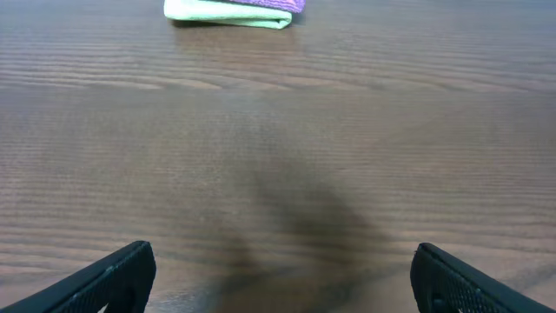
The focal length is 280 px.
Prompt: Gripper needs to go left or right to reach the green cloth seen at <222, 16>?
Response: left

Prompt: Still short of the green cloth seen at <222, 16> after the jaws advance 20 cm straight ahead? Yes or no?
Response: yes

